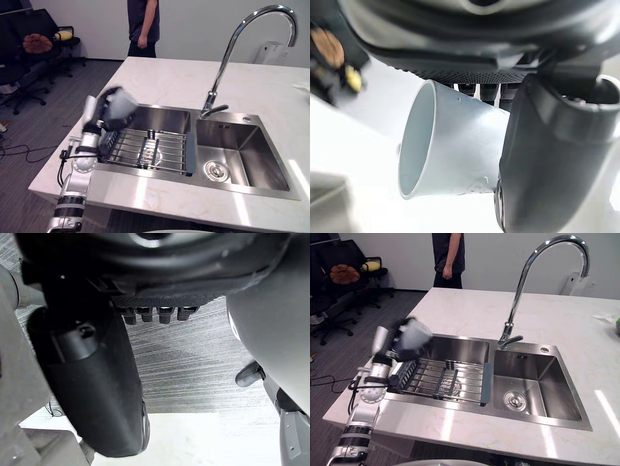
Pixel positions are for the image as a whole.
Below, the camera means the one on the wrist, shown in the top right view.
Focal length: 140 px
> Looking from the camera, how much further away is point column 338, row 197 than point column 587, row 13, in centimeters? Use a full sentence.
Measured from the camera, point column 338, row 197 sits behind point column 587, row 13 by 23.9 cm.
> From where the camera stands, is the cup seen at column 450, row 155 or point column 561, row 128 closer? Use a full sentence.
In the depth comparison of the cup seen at column 450, row 155 and point column 561, row 128, the closer one is point column 561, row 128.
> Please tell me the depth of point column 335, row 162 as seen from the camera. Measure in centimeters. Use a full sentence.
Looking through the camera, point column 335, row 162 is about 31.7 cm away.
